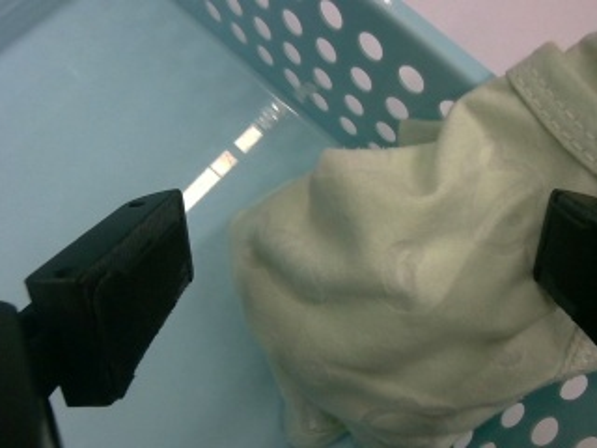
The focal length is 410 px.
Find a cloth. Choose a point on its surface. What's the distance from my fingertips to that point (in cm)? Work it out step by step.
Where the fingertips would meet: at (372, 231), depth: about 11.2 cm
Cloth: at (407, 280), depth: about 8.9 cm
Forward = object depth - fingertip depth = 8.9 - 11.2 = -2.3 cm
Right of the fingertips: about 0.6 cm
Down from the fingertips: about 1.1 cm
Straight-line distance = sqrt(forward^2 + right^2 + down^2) = sqrt((-2.3)^2 + 0.6^2 + 1.1^2) = 2.6 cm
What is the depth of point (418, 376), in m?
0.101
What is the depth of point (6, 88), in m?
0.182
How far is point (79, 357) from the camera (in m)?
0.062
